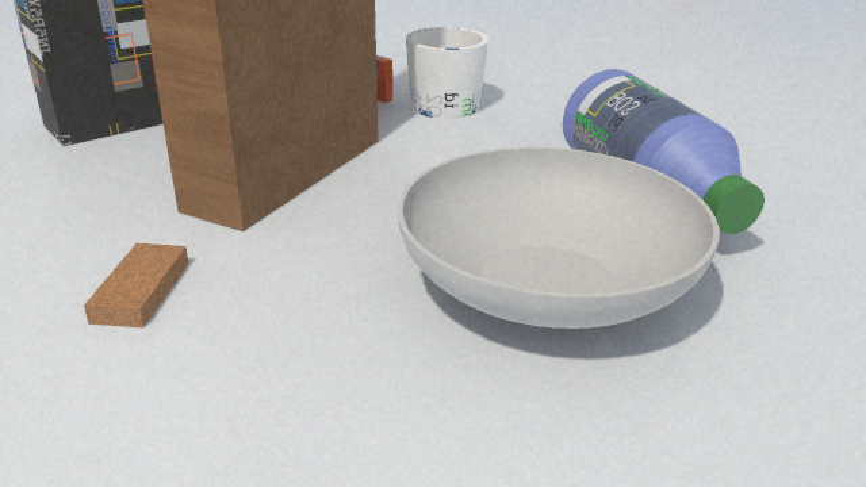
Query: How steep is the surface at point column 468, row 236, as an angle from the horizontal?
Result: 31°
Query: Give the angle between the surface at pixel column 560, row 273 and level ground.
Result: 0°
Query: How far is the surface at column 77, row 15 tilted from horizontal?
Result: 90°
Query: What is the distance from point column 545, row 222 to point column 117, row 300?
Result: 233 mm
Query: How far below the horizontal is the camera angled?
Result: 30°
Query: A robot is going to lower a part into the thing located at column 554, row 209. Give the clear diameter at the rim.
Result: 152 mm
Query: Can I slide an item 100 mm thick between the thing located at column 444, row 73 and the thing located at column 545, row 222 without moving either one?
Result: yes
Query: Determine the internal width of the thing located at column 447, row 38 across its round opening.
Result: 55 mm
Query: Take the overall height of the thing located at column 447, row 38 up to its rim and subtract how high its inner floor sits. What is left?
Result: 52 mm
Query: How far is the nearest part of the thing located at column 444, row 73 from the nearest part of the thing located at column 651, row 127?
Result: 102 mm
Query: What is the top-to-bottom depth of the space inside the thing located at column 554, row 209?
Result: 42 mm
